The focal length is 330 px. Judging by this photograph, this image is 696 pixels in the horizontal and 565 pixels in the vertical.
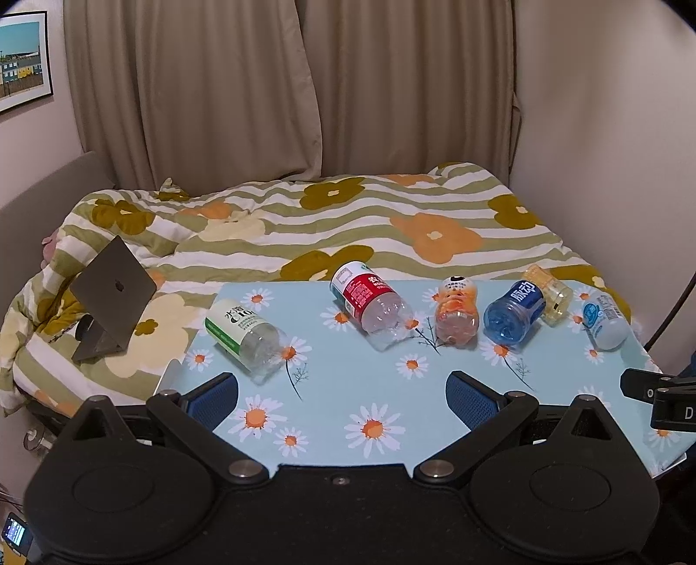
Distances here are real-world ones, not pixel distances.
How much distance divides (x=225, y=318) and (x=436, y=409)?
0.895 feet

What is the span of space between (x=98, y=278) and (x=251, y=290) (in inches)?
18.30

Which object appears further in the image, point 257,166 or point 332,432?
point 257,166

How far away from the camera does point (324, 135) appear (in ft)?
4.357

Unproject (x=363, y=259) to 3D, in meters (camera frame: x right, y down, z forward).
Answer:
(0.057, -0.109, 0.838)

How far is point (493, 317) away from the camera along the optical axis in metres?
0.394

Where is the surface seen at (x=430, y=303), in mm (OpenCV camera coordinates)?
(134, 2, 475)

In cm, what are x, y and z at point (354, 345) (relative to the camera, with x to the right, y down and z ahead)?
(1.7, 5.7, 42.1)

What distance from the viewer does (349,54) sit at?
1112mm

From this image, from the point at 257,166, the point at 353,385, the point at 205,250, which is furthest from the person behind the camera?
the point at 257,166

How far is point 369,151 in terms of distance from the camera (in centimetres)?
143.1

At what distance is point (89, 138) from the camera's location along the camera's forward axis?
1.158 m

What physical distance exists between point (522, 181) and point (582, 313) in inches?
45.10

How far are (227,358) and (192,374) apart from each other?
52 mm

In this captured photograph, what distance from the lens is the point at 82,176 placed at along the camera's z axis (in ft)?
3.500

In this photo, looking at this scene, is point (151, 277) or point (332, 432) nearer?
point (332, 432)

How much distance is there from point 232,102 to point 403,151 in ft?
2.735

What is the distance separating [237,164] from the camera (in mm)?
1388

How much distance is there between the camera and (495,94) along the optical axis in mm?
1171

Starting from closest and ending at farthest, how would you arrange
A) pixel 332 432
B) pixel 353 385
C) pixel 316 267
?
pixel 332 432
pixel 353 385
pixel 316 267

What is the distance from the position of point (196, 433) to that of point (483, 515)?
6.8 cm

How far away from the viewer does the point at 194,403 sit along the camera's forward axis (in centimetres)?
10.3

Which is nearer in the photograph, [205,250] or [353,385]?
[353,385]
